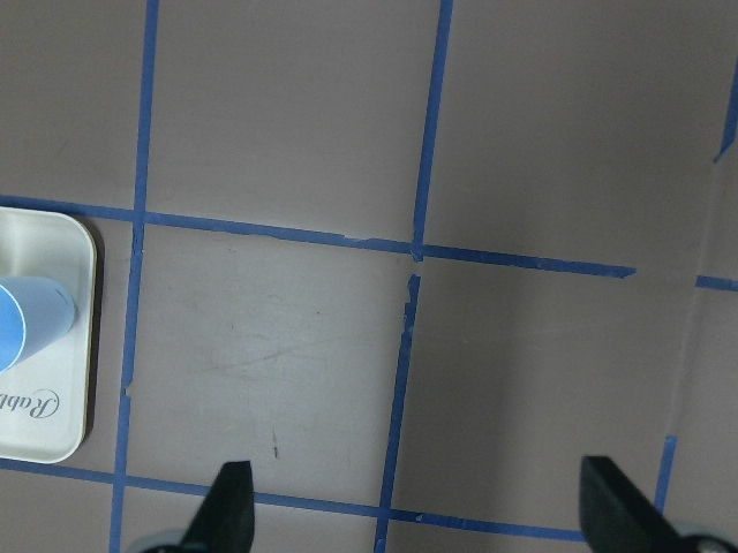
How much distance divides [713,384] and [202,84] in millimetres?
507

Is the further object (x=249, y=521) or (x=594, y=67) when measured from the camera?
(x=594, y=67)

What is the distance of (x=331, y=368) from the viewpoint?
0.471 meters

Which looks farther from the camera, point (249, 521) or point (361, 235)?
point (361, 235)

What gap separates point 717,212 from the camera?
0.447 m

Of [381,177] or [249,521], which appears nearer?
[249,521]

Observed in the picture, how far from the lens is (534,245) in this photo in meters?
0.454

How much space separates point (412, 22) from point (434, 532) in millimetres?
444

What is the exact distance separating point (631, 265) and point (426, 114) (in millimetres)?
216

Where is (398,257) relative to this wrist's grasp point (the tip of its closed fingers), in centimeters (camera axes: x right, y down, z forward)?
(1.0, -7.6, 29.9)

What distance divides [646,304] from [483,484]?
21.2cm

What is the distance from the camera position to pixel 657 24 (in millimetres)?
433

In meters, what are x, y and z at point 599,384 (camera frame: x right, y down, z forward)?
(0.197, 0.092, 0.466)

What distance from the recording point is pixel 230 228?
46.0cm

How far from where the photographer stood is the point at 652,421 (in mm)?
468

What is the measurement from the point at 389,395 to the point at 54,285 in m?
0.303

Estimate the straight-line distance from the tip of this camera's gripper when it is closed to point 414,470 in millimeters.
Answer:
339

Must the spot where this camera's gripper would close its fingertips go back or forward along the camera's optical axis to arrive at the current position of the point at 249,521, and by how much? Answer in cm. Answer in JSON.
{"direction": "back", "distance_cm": 1.8}

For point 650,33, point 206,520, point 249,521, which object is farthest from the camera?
point 650,33

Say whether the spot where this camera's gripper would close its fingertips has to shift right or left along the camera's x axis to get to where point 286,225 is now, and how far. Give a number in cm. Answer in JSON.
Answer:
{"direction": "left", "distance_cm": 8.6}

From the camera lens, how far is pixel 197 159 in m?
0.455

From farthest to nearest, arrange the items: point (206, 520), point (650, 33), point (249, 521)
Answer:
1. point (650, 33)
2. point (249, 521)
3. point (206, 520)

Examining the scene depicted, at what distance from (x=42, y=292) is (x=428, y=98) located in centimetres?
35.0

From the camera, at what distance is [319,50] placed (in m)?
0.442

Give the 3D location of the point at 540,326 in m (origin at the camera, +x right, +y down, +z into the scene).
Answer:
(0.145, 0.041, 0.462)

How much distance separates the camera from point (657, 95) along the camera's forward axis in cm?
43.8

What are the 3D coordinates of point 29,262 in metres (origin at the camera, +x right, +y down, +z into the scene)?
(-0.299, -0.014, 0.466)
